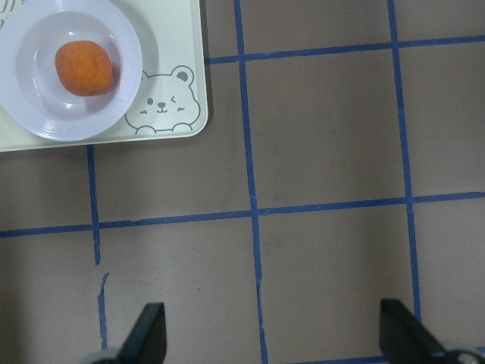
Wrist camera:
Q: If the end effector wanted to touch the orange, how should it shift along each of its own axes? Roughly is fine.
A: 228 millimetres left, 187 millimetres up and 328 millimetres forward.
